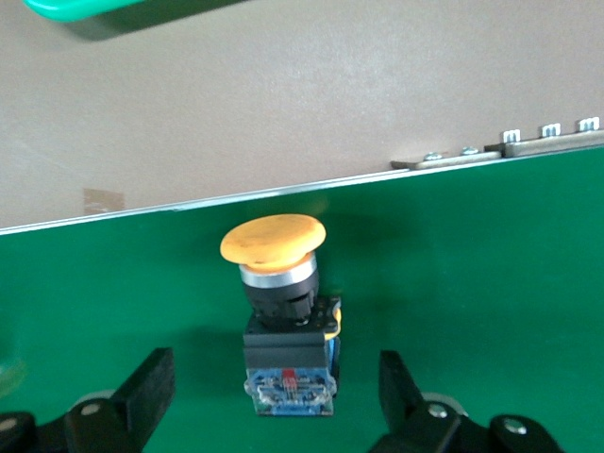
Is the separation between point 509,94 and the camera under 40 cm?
Yes
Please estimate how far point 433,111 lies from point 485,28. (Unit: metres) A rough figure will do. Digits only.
0.05
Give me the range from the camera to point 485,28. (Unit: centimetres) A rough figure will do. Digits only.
19
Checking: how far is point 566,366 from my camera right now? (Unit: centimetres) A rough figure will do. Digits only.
15
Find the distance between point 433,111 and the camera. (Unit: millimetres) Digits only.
204
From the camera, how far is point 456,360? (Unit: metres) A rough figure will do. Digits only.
0.16
